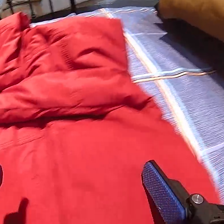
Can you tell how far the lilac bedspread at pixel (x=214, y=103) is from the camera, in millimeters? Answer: Roughly 268 millimeters
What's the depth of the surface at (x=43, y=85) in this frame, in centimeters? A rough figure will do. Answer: Roughly 19 centimeters
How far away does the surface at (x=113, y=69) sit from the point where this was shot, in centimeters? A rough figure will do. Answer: Roughly 21 centimeters
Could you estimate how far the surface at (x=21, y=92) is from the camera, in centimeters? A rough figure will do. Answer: Roughly 19 centimeters
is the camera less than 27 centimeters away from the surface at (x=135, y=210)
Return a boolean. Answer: True
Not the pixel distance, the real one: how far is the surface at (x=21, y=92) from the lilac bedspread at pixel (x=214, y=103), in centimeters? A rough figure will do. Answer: Roughly 30 centimeters
